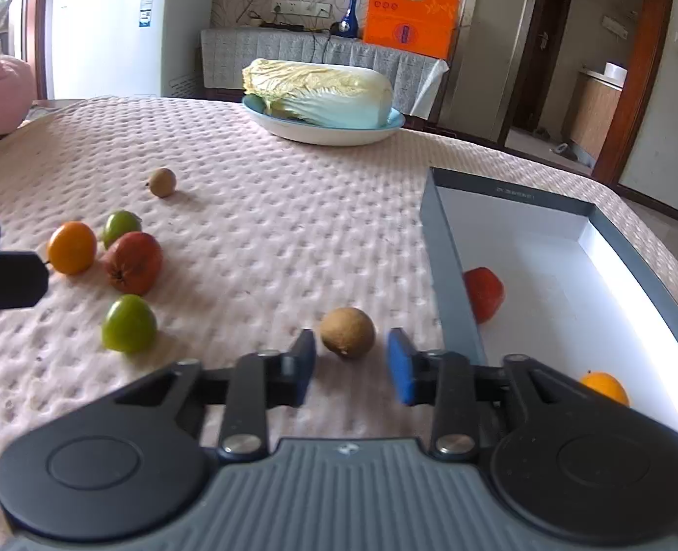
The distance from the camera to the surface at [195, 178] is 11.6 inches.
In this image, the depth of the surface at [389, 26] is roughly 53.4 inches.
Judging by eye, the surface at [186, 12] is 53.7 inches from the camera.
The surface at [389, 26] and the surface at [186, 12] are 40.6 inches apart.
From the lens, the surface at [314, 431] is about 5.6 inches away.
Out of the surface at [513, 280] and the surface at [350, 198], the one further from the camera is the surface at [350, 198].
